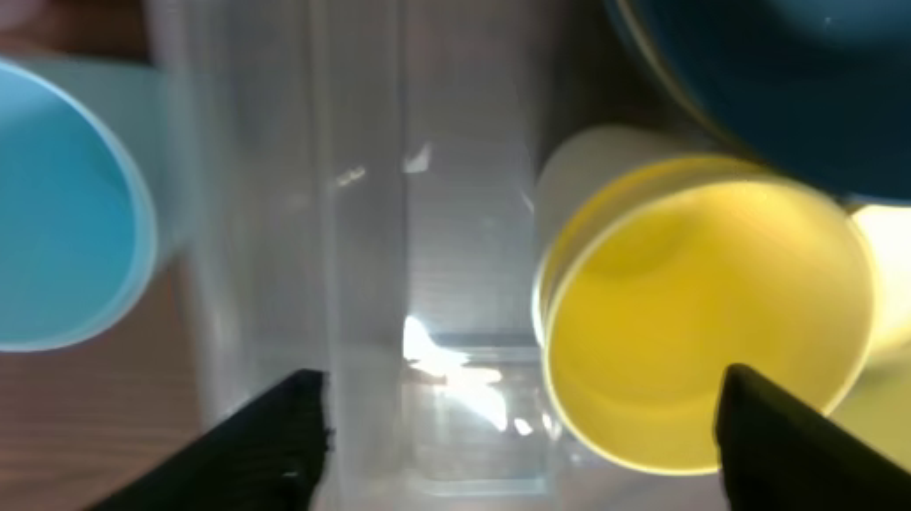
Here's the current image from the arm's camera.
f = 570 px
### The blue bowl at (841, 18) — how much sideways and how much up or down to line up?
right 0.113 metres, up 0.041 metres

### Looking at the image, is the light blue cup at (30, 201) situated on the gripper's left or right?
left

### Distance the end effector must still advance to draw even with the light blue cup at (30, 201)?
about 0.091 metres

### how far forward must the claw go to be level with the blue bowl at (841, 18)
about 0.130 metres

### In the approach direction, what's the distance between the fingertips and the yellow cup at (702, 309)?
about 0.082 metres

### Gripper aimed at the yellow cup at (702, 309), within 0.034 metres?
no

